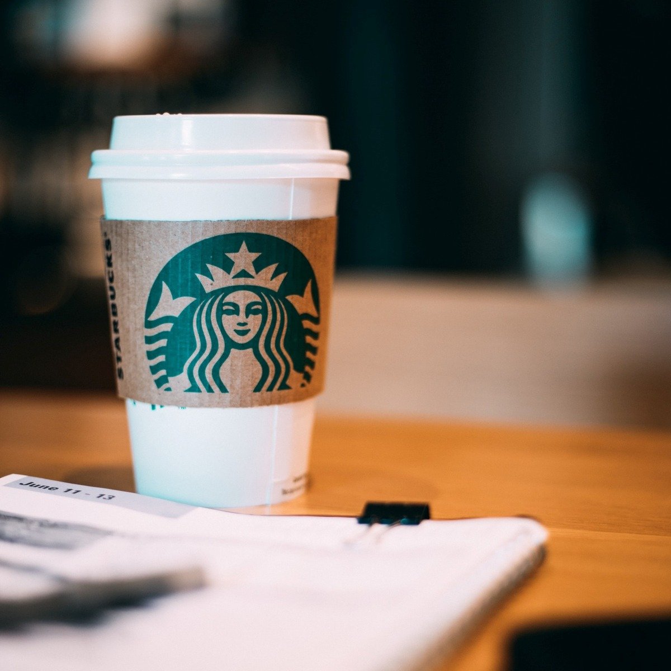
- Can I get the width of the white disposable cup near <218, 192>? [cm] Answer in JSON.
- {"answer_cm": 8.2}
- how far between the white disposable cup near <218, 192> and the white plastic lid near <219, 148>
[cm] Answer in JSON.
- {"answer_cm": 1.5}
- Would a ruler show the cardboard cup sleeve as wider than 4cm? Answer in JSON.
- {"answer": true}
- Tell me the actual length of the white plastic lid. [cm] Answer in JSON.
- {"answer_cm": 8.9}
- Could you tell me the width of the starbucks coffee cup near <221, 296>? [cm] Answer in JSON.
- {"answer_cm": 7.8}
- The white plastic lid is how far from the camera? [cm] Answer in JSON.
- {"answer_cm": 44.7}
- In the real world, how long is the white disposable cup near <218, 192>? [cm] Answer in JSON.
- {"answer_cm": 14.1}
